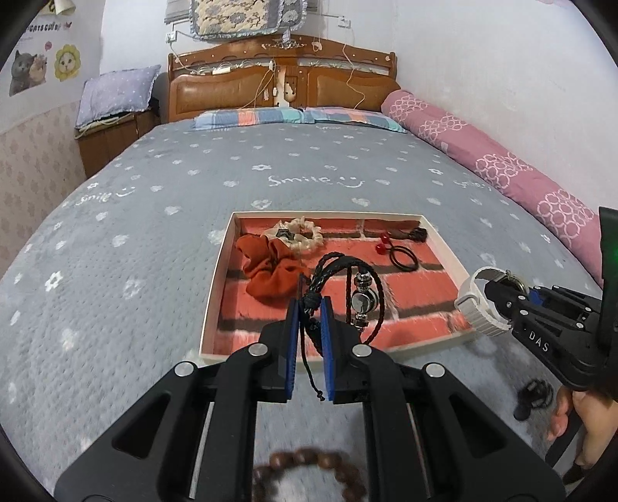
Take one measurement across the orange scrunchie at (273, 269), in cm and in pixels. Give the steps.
True span: about 6.7 cm
Edge pixels: (243, 271), (297, 259)
Apparent span = sqrt((297 - 243)^2 + (271 - 259)^2) = 55 px
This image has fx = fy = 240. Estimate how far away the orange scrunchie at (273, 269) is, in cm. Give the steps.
Depth = focal length * true span / apparent span = 240 * 6.7 / 55 = 29.2 cm
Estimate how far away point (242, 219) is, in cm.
36.5
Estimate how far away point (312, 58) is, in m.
1.40
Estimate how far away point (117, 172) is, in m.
0.61
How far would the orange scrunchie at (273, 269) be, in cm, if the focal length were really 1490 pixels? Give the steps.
Depth = focal length * true span / apparent span = 1490 * 6.7 / 55 = 181.5 cm
